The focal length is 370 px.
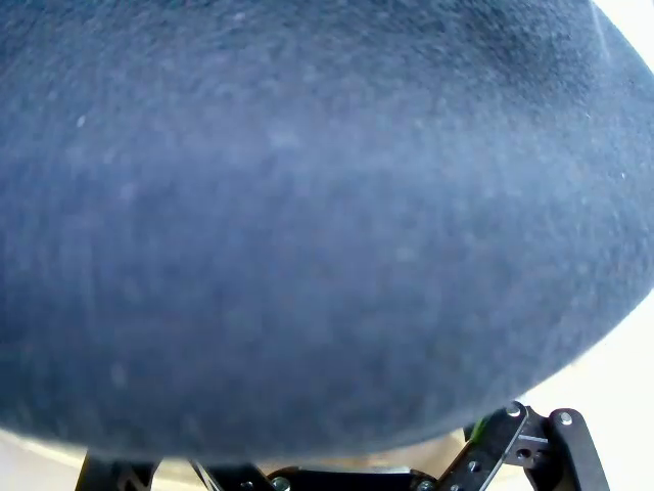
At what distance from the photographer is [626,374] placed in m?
0.253

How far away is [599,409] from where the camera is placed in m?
0.232
